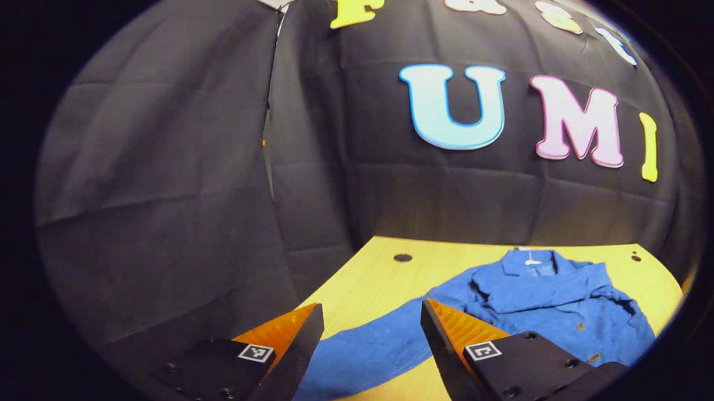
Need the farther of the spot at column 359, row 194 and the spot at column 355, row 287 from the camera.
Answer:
It would be the spot at column 359, row 194.
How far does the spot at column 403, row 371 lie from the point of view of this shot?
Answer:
Approximately 8.5 inches.
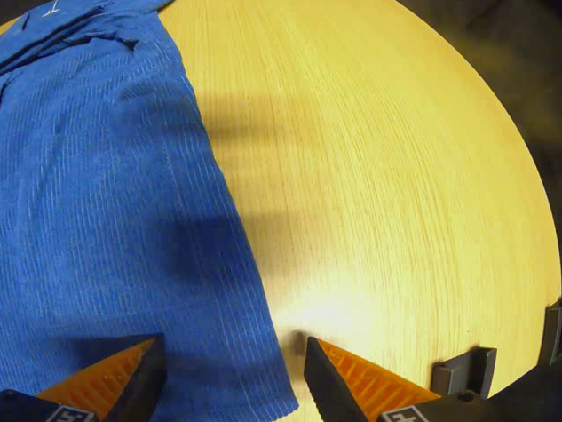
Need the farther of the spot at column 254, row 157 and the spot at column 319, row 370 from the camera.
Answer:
It would be the spot at column 254, row 157.
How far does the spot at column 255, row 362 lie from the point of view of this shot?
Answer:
Approximately 5.1 inches.
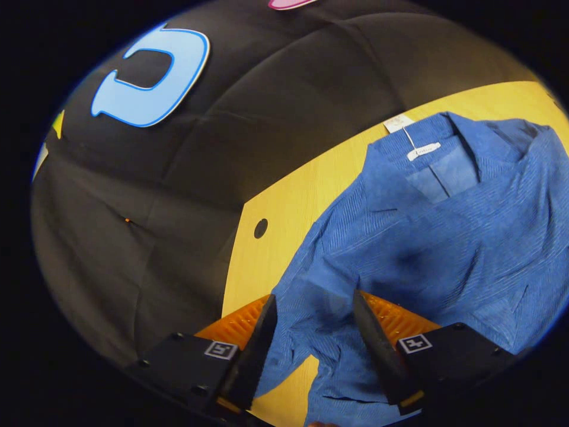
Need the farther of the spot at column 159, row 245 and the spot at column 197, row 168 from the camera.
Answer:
It would be the spot at column 159, row 245.
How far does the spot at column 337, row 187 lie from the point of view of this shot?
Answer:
Approximately 12.9 inches.
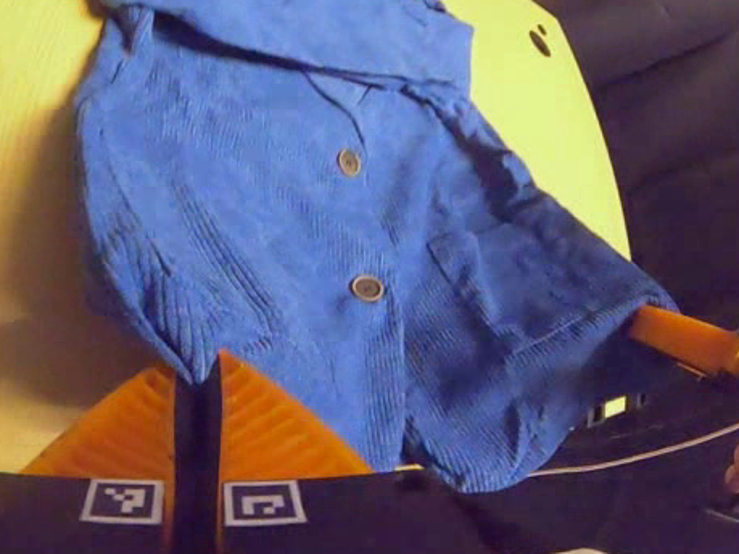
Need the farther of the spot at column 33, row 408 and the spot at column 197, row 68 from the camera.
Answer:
It would be the spot at column 197, row 68.
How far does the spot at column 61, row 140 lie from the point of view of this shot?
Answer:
Approximately 9.8 inches.
